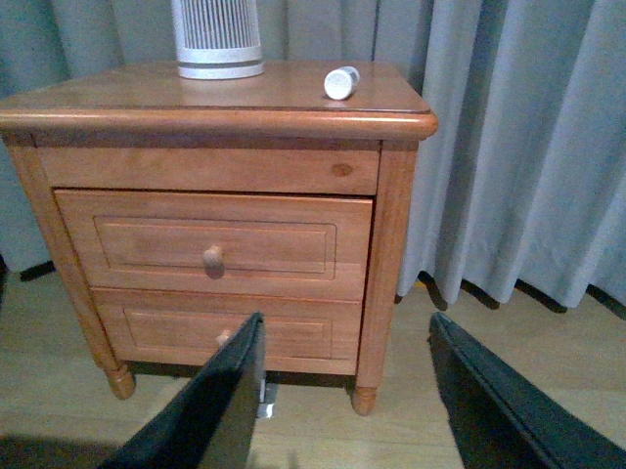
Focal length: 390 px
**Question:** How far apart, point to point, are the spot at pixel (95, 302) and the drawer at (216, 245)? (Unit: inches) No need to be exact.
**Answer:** 9 in.

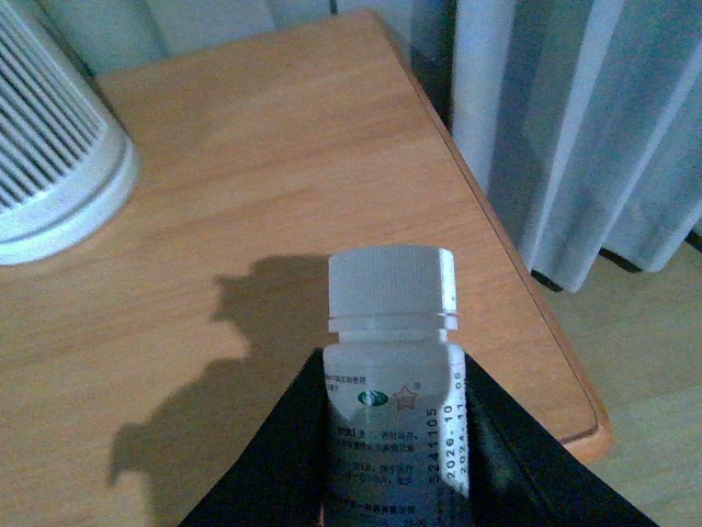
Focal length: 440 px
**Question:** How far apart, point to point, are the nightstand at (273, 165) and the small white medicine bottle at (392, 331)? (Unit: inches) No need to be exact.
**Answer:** 9 in.

